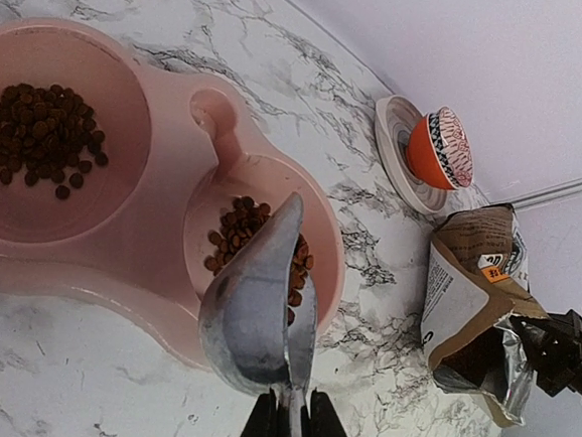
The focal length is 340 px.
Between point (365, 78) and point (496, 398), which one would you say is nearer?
point (496, 398)

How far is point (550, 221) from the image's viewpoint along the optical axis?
0.765 metres

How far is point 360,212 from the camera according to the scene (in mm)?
372

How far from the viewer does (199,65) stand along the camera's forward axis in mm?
268

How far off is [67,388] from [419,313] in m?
0.398

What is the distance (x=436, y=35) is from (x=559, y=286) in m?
0.707

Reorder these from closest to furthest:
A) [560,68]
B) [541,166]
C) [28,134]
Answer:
[28,134] → [560,68] → [541,166]

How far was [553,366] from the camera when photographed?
281 mm

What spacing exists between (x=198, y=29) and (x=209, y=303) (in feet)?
0.891

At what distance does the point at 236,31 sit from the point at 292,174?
7.21 inches

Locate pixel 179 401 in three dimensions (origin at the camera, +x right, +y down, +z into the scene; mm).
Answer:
(-72, 117, 190)

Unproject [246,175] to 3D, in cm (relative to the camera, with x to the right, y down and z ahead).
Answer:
(-3.1, -3.0, 23.3)

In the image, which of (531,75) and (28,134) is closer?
(28,134)

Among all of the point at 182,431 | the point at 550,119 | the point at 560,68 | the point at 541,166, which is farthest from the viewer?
the point at 541,166

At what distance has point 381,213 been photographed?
0.401 m

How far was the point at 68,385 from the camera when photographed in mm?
148

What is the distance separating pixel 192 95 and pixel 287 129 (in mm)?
142

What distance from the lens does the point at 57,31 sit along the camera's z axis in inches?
5.55

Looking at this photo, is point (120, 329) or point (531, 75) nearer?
point (120, 329)

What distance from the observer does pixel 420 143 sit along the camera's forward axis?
16.68 inches

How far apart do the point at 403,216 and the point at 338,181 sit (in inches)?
5.30

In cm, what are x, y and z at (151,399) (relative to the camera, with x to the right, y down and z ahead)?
(-8.7, 11.1, 17.8)

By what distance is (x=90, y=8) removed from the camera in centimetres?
20.4
